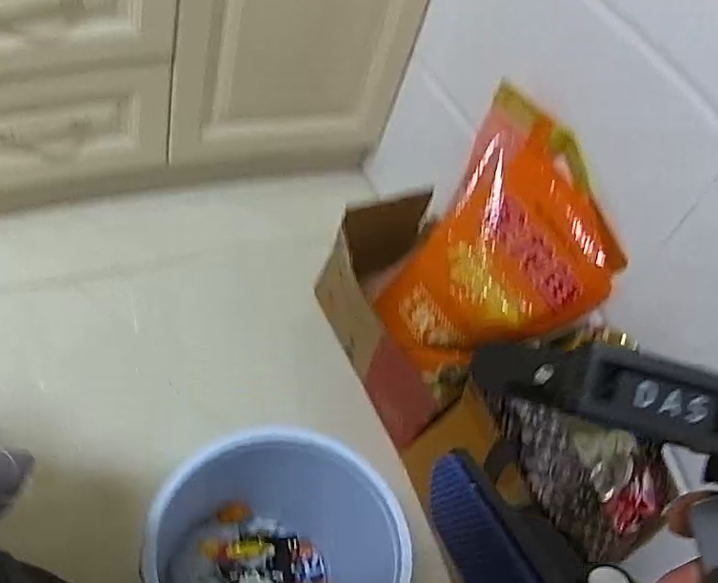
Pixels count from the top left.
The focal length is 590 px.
nearest to cam (pixel (300, 497)|pixel (142, 429)) = Pixel (300, 497)
camera depth of pixel (49, 446) = 70cm
pixel (585, 440) depth value = 61cm
pixel (98, 485) distance from lens = 70cm
